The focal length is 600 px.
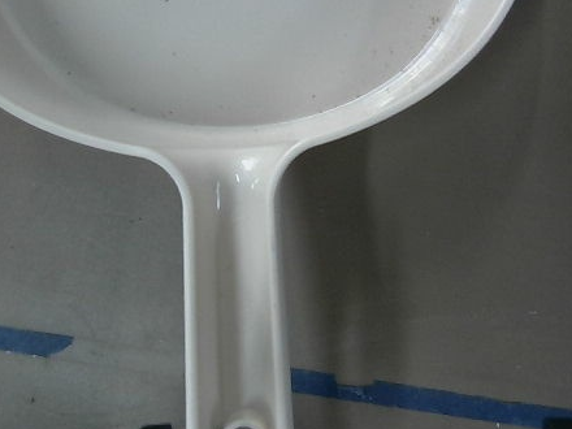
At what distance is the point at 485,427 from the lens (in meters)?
0.249

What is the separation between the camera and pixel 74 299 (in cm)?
25.6

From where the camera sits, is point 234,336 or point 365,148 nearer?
point 234,336

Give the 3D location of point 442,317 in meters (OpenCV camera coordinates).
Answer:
(0.065, 0.043, 0.249)

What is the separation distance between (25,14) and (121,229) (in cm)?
9.7

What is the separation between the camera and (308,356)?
0.826ft

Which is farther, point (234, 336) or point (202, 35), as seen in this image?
point (202, 35)

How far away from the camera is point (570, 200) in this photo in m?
0.245

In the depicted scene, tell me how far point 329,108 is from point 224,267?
0.094 m

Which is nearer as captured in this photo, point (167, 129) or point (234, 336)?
point (234, 336)

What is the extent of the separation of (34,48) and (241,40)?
86 mm

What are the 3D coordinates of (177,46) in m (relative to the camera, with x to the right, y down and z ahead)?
(-0.044, -0.069, 0.249)

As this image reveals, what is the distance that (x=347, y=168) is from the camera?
0.816 ft

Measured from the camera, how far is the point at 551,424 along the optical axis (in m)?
0.138

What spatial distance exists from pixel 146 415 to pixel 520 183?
18.3 centimetres

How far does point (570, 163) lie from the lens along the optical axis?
0.244 metres

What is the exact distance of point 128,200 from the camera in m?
0.254

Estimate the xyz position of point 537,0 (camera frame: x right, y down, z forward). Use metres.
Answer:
(0.102, -0.087, 0.243)

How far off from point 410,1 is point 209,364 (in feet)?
0.532

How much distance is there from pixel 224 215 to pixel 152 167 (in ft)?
0.259

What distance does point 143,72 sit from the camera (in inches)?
9.86
